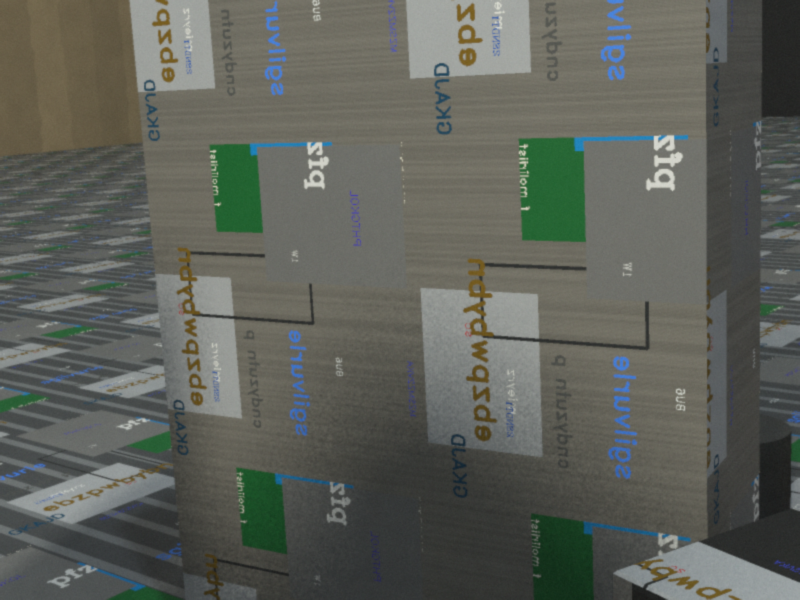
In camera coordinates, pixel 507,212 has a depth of 0.330 metres.
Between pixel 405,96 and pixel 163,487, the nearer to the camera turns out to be pixel 405,96.
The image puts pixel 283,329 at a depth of 0.378 metres.
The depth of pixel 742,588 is 0.271 metres.
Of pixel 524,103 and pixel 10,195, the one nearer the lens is pixel 524,103.
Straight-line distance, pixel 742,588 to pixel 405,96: 0.163 metres.
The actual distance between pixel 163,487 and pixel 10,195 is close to 1.899 metres.
